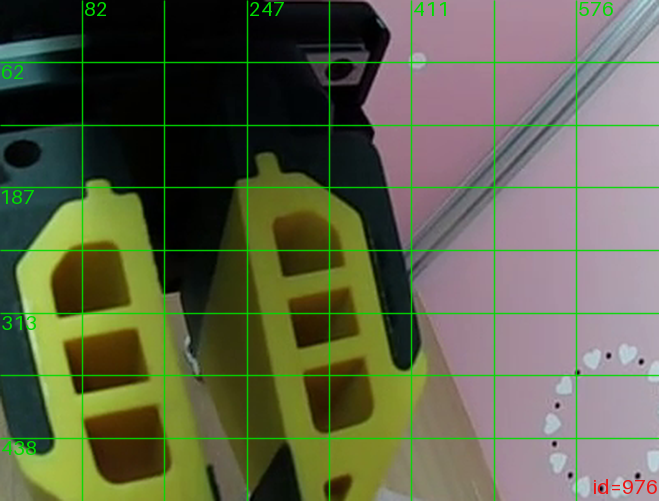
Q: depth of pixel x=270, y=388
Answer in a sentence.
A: In camera coordinates, pixel x=270, y=388 has a depth of 102 millimetres.
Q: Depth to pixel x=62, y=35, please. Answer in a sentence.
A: Pixel x=62, y=35 appears at a camera distance of 116 millimetres.
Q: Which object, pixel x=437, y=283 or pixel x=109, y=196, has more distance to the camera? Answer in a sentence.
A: Of pixel x=437, y=283 and pixel x=109, y=196, the one sitting further away is pixel x=437, y=283.
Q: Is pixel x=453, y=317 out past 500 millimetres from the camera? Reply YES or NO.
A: YES
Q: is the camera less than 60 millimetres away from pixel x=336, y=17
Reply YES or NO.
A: NO
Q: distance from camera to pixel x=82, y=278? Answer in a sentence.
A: From the lens, pixel x=82, y=278 is about 100 millimetres away.
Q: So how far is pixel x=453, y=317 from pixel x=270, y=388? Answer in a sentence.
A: From pixel x=453, y=317 to pixel x=270, y=388 it is 857 millimetres.
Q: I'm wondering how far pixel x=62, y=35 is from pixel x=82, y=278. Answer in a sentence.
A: The distance from pixel x=82, y=278 to pixel x=62, y=35 is 49 millimetres.
